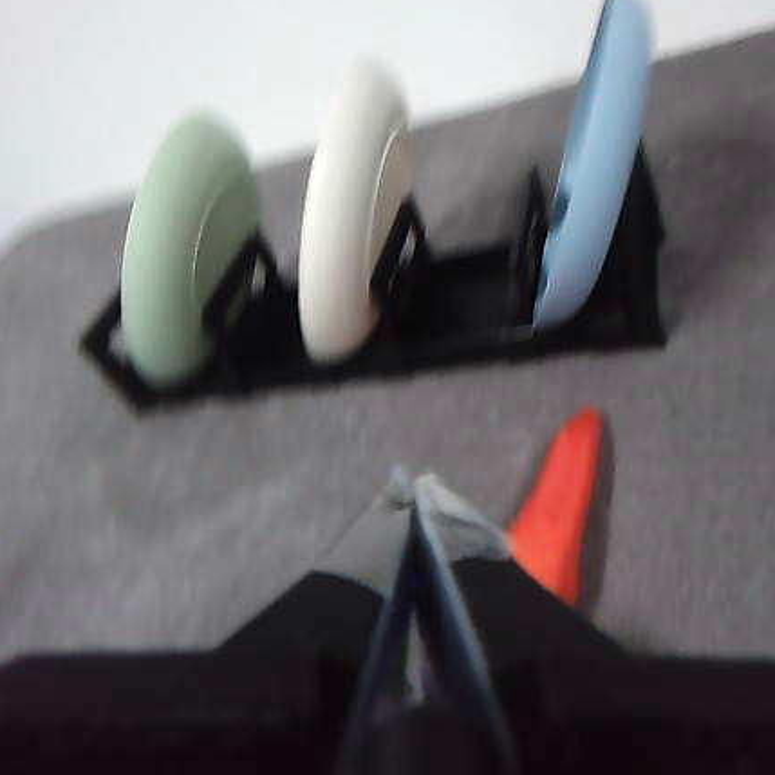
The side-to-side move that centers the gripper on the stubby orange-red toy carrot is 6.1 cm to the right.
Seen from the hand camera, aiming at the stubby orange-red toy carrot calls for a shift down.
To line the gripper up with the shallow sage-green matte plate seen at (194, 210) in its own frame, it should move 13.3 cm to the left and 3.4 cm down.
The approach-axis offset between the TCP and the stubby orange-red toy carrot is 20.0 cm.
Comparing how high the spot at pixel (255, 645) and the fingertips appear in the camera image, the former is lower.
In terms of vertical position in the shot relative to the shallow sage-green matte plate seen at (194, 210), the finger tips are further down.
